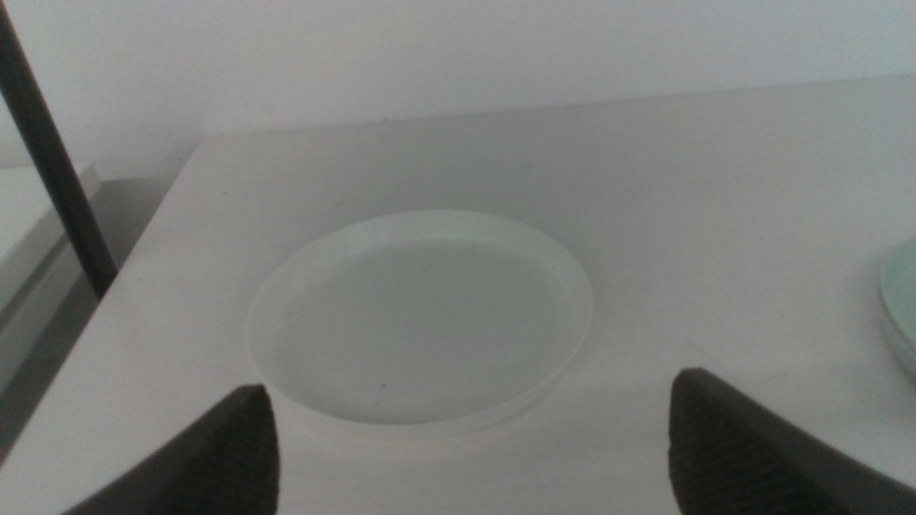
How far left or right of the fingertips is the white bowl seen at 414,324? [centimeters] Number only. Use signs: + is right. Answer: -2.9
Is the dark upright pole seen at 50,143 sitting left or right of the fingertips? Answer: left
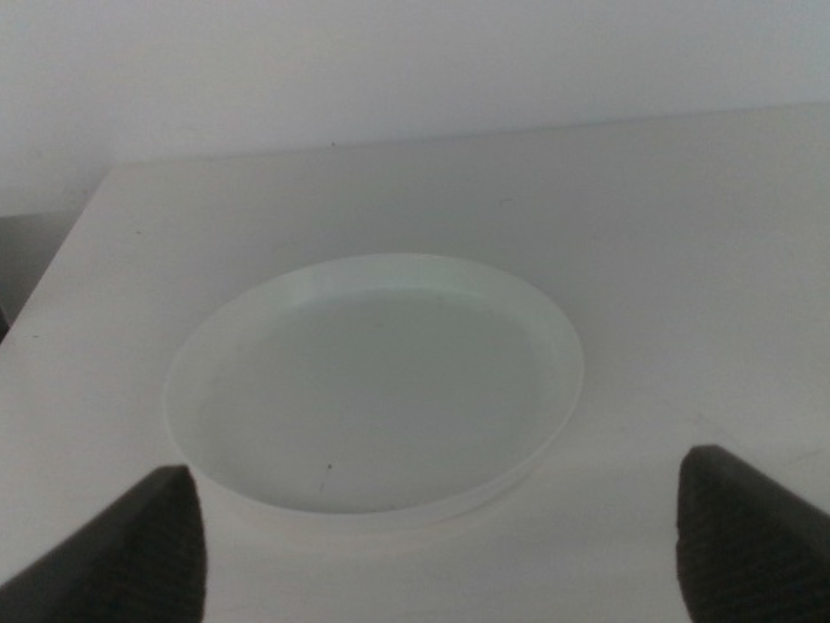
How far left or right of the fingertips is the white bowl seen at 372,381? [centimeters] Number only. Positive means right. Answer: -2.7
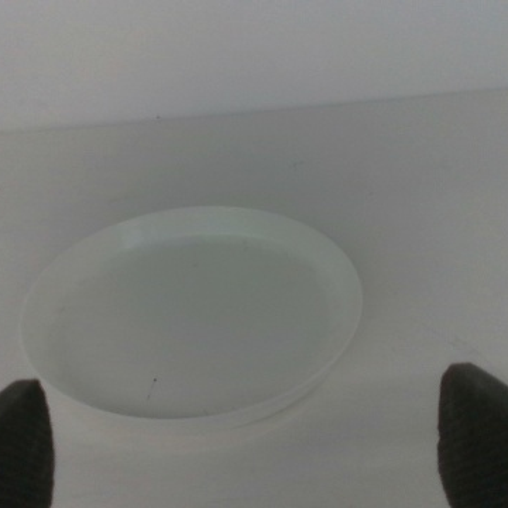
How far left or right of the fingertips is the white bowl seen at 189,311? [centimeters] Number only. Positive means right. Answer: -2.7
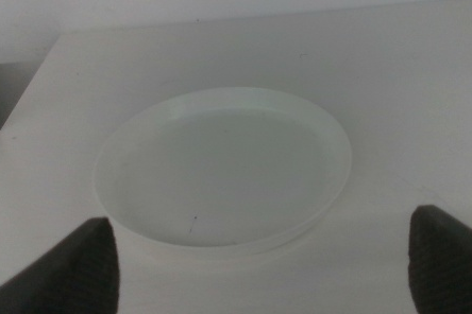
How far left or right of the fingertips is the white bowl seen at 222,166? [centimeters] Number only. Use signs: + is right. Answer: -2.7
